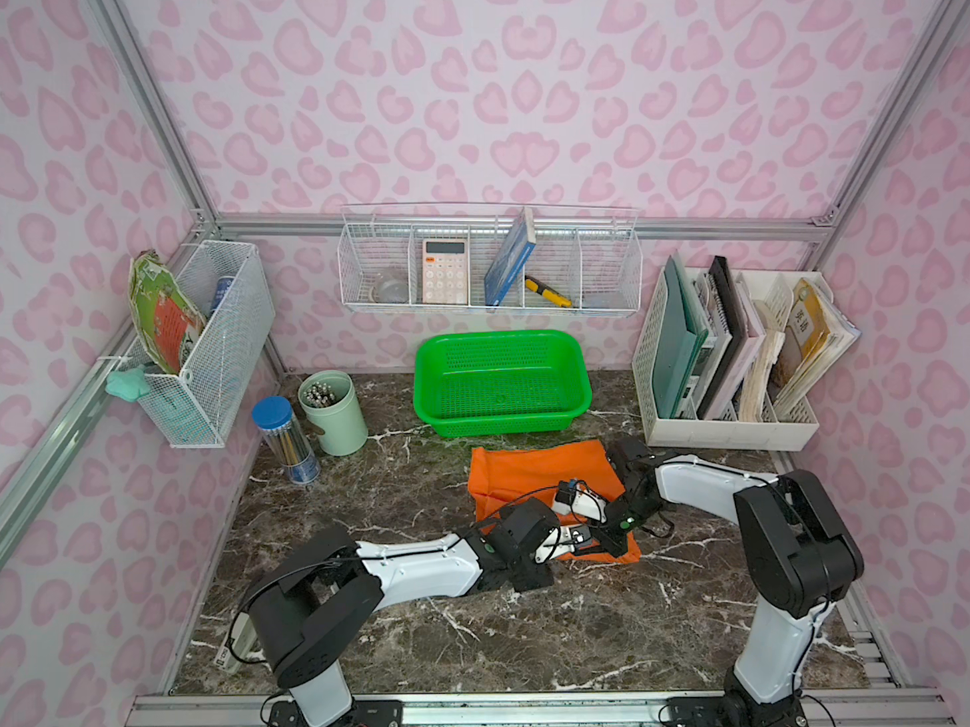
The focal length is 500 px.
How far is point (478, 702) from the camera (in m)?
0.78
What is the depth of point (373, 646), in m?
0.83
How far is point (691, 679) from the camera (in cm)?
79.4
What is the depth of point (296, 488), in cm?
102.6
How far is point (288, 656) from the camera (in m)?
0.45
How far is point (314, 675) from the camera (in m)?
0.48
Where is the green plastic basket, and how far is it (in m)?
(476, 383), 1.208 m
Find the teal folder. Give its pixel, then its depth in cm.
(681, 343), 88.2 cm
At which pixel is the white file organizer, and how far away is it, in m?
(696, 356), 0.883 m
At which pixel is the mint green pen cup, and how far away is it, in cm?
(330, 395), 95.6 cm
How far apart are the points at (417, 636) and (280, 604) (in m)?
0.42
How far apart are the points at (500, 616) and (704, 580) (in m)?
0.37
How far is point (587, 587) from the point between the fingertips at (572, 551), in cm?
6.6
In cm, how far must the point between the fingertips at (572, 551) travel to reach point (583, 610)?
10.1
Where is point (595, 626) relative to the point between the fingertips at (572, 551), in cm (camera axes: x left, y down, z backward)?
-3.0, 11.1, 6.0
